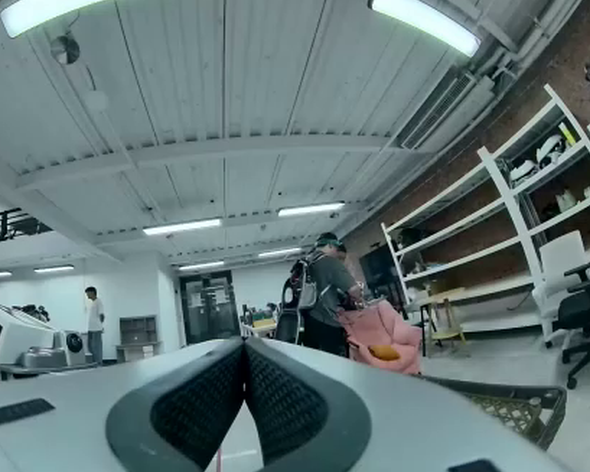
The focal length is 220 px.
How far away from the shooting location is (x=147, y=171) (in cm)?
228.1

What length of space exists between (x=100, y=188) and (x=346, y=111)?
3387mm

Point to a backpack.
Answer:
(295, 289)

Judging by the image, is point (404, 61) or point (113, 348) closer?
point (404, 61)

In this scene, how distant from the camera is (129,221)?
315.4cm

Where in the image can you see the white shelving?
(501, 227)

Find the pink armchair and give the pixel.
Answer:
(384, 345)

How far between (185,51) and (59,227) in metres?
3.34

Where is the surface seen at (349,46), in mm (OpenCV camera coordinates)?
(577, -1680, 1623)

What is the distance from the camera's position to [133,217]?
3075mm

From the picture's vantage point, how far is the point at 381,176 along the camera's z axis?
4.20m

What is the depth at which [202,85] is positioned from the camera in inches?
62.33

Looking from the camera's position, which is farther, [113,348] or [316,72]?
[113,348]

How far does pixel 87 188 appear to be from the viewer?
6.853 ft

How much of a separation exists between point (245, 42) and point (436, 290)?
3.87 metres

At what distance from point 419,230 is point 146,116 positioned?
4.12m

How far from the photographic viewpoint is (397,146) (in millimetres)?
3069

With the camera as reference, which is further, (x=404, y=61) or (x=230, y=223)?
(x=230, y=223)

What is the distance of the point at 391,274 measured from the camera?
4237 mm

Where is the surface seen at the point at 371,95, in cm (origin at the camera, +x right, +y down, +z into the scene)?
(93.6, -157.6, 226.4)

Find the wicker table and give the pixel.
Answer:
(515, 409)
